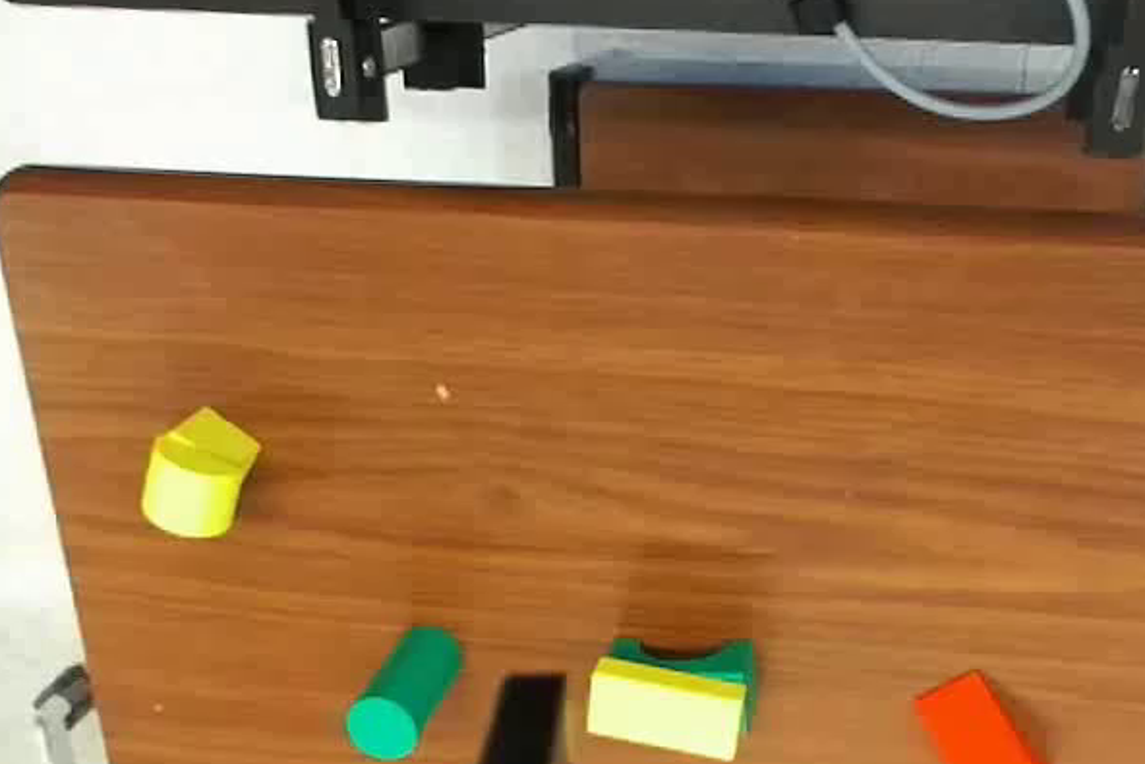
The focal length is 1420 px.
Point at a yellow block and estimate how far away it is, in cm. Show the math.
Position in the image: (666, 708)
Opposite edges: (588, 692), (741, 724)
Apparent size = √((741 − 588)² + (724 − 692)²) = 156 px
Actual size ≈ 6.3 cm
Depth = focal length × actual size / apparent size = 1420 × 6.3 / 156 = 57.3 cm
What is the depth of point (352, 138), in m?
1.278
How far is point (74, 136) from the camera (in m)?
1.341
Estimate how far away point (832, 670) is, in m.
0.587
